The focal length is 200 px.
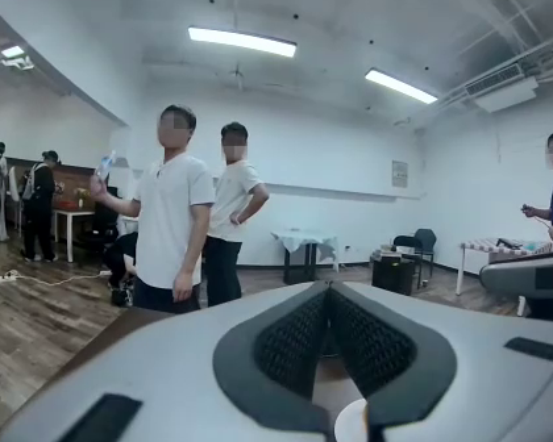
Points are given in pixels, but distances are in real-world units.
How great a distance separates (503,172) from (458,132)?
51.96 inches

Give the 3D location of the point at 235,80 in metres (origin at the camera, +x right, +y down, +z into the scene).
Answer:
(-0.867, -2.452, 3.091)

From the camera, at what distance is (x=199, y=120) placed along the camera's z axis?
3.28 metres

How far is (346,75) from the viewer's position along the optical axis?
2.71 meters

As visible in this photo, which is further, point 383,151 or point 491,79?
point 383,151

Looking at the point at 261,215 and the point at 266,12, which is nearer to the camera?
the point at 266,12

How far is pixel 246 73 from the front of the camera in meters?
2.98

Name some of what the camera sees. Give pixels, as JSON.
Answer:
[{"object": "plate", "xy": [349, 433]}]

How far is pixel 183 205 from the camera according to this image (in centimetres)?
101.6

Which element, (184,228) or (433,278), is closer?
(184,228)

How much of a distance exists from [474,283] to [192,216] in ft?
13.41

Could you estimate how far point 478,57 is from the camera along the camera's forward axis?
4.384ft

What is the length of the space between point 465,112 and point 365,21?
288.6cm

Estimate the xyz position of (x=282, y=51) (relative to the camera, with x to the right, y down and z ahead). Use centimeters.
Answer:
(-3.4, -194.7, 183.4)

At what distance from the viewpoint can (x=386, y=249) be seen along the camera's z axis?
8.000 ft

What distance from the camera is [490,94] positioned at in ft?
4.77

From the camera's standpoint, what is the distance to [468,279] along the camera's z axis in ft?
8.38

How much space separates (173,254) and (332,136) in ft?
11.42
